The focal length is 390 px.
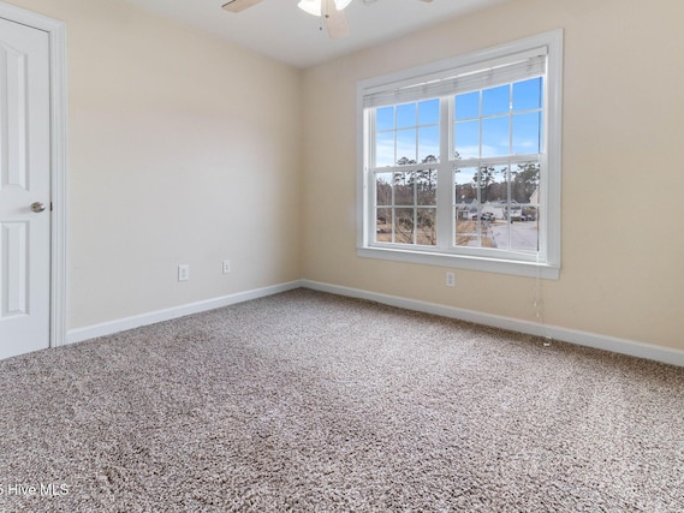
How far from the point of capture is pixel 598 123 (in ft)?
8.25

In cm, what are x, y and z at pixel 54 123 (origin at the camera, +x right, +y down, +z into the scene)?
(-183, -85, 252)

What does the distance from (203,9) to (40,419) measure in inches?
111

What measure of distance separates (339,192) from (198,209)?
1.38 metres

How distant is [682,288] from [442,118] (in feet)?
6.73

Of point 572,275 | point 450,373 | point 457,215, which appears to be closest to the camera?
point 450,373

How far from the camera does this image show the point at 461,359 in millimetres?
2418

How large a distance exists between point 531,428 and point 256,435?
1155 mm

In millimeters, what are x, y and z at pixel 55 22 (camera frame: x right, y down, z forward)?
(-1802, -1477, 2491)

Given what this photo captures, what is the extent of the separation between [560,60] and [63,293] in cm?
367

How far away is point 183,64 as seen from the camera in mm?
3190

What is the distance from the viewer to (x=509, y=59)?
2.86 meters

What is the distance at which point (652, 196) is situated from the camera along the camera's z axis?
7.73 ft

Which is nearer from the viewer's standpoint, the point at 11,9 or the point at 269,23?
the point at 11,9

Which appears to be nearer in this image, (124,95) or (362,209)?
(124,95)

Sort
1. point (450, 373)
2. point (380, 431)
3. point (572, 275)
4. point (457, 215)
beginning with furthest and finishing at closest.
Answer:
point (457, 215) → point (572, 275) → point (450, 373) → point (380, 431)

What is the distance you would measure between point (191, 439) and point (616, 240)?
2650 mm

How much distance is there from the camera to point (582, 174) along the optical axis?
2.60m

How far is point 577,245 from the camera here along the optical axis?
8.69 feet

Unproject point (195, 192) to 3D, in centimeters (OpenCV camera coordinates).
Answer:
(-125, -54, 337)

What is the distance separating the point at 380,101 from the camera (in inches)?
144

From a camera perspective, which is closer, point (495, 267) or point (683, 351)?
point (683, 351)

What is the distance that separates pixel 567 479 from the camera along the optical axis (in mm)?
1350
